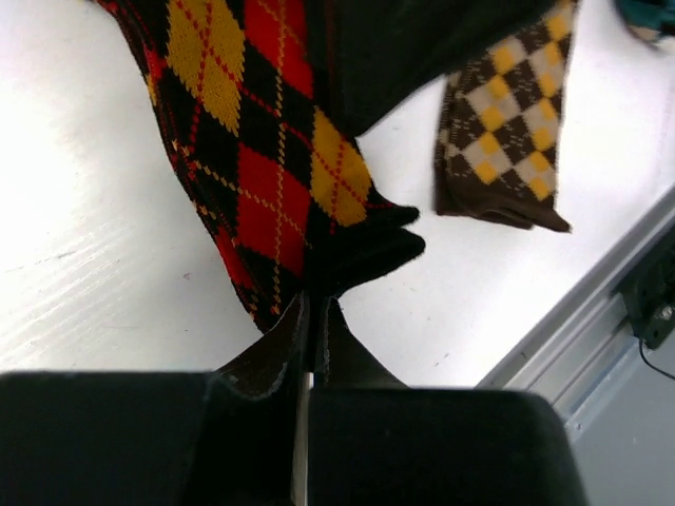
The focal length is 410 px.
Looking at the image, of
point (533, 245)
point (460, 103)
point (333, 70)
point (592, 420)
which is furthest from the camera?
point (592, 420)

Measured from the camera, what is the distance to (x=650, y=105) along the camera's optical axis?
286mm

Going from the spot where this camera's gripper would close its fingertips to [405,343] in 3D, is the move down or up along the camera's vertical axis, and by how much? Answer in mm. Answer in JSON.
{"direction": "down", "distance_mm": 29}

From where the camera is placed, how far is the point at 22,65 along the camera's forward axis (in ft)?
0.44

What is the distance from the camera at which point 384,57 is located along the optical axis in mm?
122

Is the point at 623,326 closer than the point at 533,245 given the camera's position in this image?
No

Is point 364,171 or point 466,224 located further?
point 466,224

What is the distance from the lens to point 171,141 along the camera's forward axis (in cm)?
14.6

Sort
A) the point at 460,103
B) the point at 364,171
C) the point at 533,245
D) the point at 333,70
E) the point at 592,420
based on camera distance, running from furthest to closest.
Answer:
the point at 592,420
the point at 533,245
the point at 460,103
the point at 364,171
the point at 333,70

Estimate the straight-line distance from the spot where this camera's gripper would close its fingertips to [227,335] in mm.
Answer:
53

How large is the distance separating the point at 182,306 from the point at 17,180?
2.81 inches

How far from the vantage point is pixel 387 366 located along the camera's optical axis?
21.9 centimetres

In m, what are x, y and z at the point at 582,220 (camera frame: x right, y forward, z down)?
(0.164, 0.272, -0.023)

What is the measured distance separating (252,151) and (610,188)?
0.830 feet

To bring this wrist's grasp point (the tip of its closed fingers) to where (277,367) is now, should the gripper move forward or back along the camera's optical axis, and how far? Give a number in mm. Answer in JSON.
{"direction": "back", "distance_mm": 67}

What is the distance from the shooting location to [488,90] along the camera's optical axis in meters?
0.21

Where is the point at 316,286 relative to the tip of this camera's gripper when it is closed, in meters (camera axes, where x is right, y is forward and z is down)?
(-0.001, 0.004, -0.006)

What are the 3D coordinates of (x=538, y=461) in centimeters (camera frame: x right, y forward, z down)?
(1.5, 3.0, 1.5)

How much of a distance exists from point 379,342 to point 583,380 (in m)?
0.18

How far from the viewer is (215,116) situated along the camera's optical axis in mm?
146

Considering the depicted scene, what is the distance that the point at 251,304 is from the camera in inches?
5.98

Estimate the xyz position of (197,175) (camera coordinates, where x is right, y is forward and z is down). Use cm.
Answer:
(-4.8, 14.2, -2.8)

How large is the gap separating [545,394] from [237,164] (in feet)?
0.83

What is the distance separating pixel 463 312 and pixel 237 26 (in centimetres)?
18.1

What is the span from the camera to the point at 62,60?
140 mm

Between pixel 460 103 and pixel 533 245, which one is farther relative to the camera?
pixel 533 245

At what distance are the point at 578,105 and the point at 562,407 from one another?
0.666 feet
